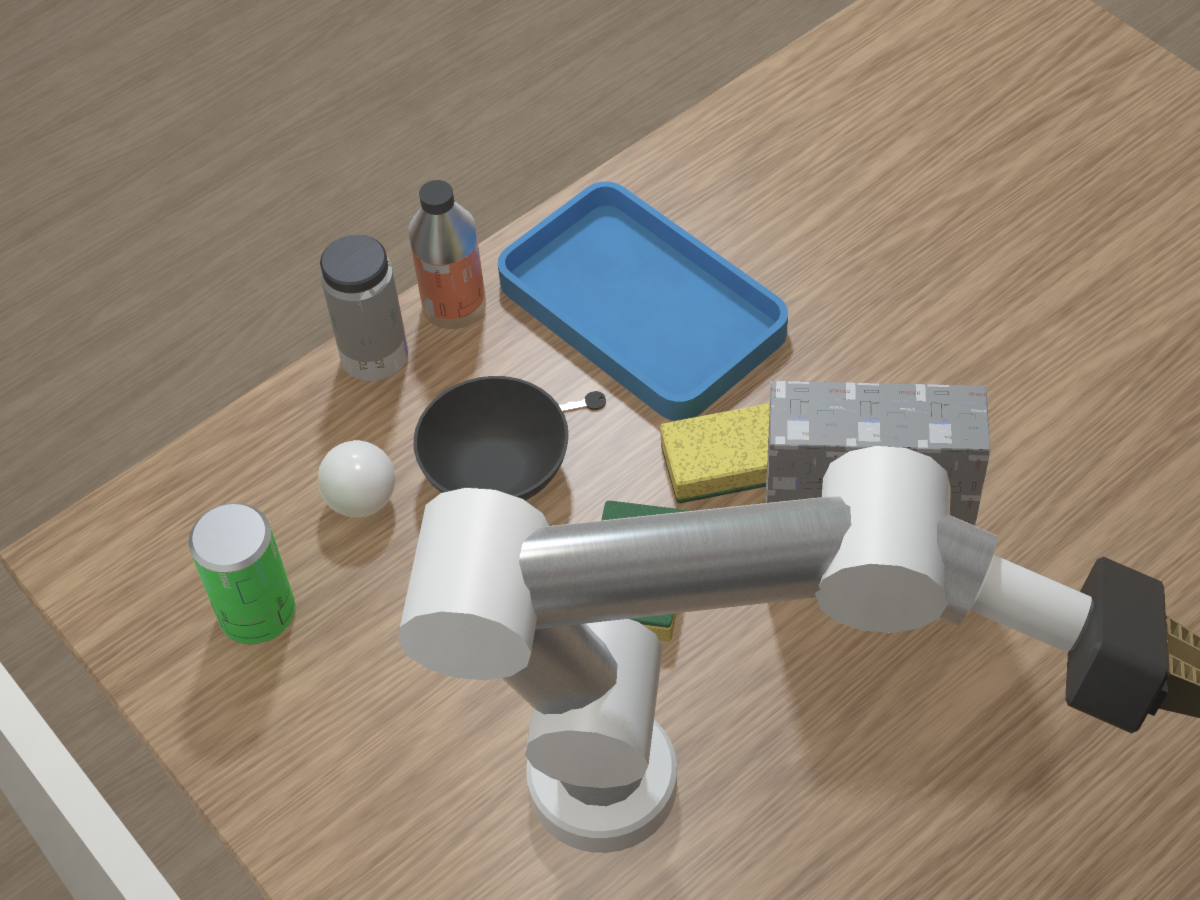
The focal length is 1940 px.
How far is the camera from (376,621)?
5.378 ft

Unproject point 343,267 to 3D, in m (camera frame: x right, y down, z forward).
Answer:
(-0.223, -0.158, 1.687)

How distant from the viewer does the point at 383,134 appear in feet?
10.79

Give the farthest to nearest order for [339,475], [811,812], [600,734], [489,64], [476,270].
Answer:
[489,64]
[476,270]
[339,475]
[811,812]
[600,734]

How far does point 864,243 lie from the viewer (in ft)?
6.11

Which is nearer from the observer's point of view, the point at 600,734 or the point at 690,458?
the point at 600,734

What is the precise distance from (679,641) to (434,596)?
399 millimetres

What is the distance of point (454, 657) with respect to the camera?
1299 mm

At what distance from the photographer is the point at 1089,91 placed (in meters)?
1.97

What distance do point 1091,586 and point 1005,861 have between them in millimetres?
250

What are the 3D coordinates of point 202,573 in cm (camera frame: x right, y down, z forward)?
(-31.7, 9.9, 155.2)

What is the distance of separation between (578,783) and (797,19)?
2.24m

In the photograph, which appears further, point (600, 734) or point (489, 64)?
point (489, 64)

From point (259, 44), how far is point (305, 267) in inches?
21.29

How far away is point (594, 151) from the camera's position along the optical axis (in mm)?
3243

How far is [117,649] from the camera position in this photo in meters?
1.64

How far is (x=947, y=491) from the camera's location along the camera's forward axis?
1360 mm
